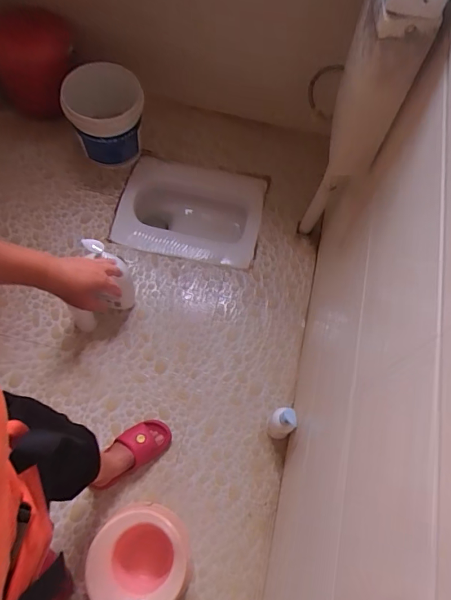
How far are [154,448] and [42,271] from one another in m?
0.784

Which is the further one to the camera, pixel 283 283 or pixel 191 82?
pixel 191 82

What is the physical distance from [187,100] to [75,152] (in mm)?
488

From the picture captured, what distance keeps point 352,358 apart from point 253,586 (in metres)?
0.683

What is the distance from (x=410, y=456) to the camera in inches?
50.01

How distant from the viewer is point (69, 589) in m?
1.091

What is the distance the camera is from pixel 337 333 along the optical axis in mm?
1401

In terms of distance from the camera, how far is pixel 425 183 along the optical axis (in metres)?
1.078

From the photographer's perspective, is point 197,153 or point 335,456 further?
point 197,153

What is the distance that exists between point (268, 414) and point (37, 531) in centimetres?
91.9

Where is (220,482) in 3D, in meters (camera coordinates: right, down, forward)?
(-0.015, 0.495, 1.210)

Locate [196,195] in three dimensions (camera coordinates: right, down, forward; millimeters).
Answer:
(-106, -383, 1628)

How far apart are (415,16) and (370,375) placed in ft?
3.127

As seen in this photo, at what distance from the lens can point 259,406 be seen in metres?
1.304

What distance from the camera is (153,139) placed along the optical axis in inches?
67.39

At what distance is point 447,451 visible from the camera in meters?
1.224

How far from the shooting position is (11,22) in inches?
54.92

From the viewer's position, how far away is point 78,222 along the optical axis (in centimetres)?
151.9

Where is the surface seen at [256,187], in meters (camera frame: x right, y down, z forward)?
(0.111, -0.401, 1.584)

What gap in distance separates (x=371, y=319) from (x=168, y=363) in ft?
2.034

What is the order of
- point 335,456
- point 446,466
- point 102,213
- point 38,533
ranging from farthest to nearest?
point 102,213 → point 335,456 → point 446,466 → point 38,533

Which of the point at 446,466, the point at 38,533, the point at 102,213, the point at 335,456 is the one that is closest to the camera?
the point at 38,533

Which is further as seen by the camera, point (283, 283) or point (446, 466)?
point (283, 283)
